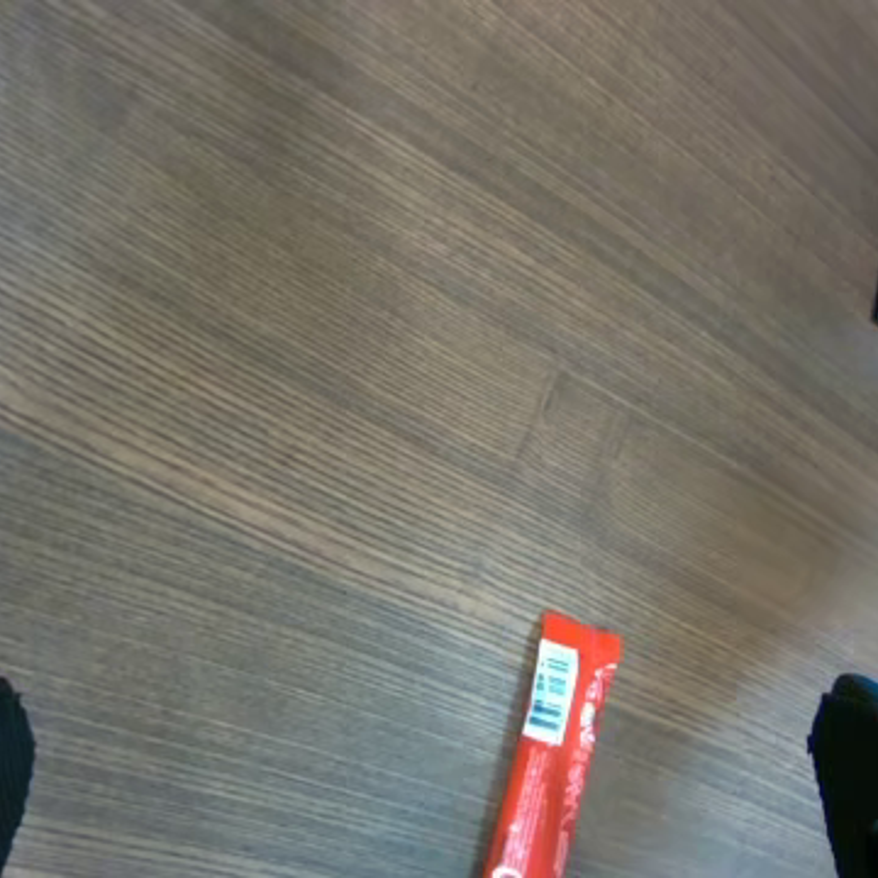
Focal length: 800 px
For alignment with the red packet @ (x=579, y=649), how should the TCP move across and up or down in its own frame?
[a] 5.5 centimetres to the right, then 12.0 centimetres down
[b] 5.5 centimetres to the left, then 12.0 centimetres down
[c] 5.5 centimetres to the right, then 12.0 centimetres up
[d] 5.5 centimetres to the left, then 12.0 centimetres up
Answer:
[a]
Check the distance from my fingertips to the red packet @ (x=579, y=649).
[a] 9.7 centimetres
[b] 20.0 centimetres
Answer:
[b]
